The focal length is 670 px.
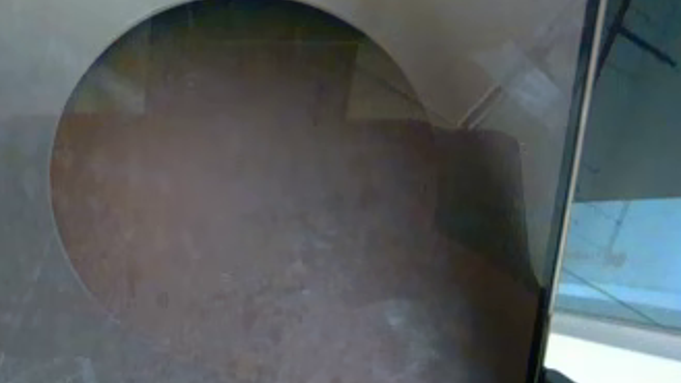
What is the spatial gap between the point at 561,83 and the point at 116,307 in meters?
0.061

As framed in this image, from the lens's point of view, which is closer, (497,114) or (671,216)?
(497,114)

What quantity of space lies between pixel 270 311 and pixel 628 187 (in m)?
2.284

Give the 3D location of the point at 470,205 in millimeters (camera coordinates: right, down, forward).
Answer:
(16, 2, 87)

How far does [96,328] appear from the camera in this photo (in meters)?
0.084

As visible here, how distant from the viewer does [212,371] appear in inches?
3.47

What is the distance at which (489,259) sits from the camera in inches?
3.53

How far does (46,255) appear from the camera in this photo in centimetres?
8.0

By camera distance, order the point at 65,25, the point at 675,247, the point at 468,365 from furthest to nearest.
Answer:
the point at 675,247, the point at 468,365, the point at 65,25

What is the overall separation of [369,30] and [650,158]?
2.225 metres

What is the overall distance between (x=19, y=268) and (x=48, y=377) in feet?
0.052

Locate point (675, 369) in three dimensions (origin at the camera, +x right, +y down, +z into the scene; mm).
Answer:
(629, 337, 1392)

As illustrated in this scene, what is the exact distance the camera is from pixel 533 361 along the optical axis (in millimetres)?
95

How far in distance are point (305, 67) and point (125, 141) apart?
0.076 feet

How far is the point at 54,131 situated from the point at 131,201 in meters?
0.012

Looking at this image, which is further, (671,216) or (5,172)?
(671,216)

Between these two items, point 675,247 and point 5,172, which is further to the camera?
point 675,247

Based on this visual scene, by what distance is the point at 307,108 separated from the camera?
3.18 inches

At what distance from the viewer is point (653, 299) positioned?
6.522 feet

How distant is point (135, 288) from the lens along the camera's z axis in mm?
83

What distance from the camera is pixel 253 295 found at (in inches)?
3.39

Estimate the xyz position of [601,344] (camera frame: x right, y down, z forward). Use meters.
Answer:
(0.557, 0.332, 1.570)

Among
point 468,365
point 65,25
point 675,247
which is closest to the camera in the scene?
point 65,25
